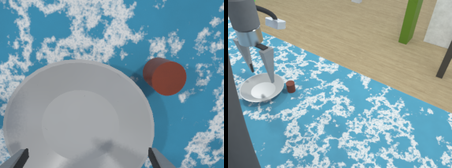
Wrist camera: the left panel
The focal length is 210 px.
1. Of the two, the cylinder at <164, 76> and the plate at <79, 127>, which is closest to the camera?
cylinder
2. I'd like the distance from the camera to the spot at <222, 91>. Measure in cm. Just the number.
22.2
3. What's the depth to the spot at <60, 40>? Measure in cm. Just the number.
19.6
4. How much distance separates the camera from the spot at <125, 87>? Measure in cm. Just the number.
19.4
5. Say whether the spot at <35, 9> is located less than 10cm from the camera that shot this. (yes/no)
no
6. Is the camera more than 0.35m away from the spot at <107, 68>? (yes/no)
no
